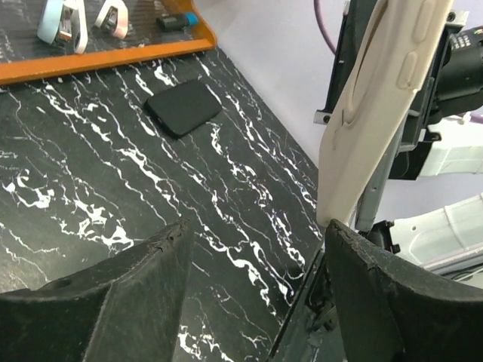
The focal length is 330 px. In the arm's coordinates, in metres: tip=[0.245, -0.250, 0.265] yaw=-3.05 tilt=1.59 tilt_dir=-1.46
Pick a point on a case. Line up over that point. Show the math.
Case: at (383, 98)
Where the gripper would land: (258, 222)
Error right in the image ≈ -0.009 m (measured in the arm's xy plane; from this camera angle, the point appears right of the landing spot)
Error up in the image ≈ 0.009 m
Image right, in the arm's axes = (cos(yaw), sin(yaw)) = (cos(-3.05), sin(-3.05)) = (-0.996, -0.091)
Image up, in the arm's axes = (-sin(yaw), cos(yaw)) = (0.091, -0.996)
Move = error right × image right + error up × image up = -0.009 × (-0.996, -0.091) + 0.009 × (0.091, -0.996) = (0.010, -0.008) m
Goal = tip + move = (0.245, -0.250) + (0.010, -0.008) = (0.255, -0.258) m
Distance to move = √(0.010² + (-0.008)²) = 0.013 m
Lined up before moving (within 0.02 m)? 0.013 < 0.02, so yes
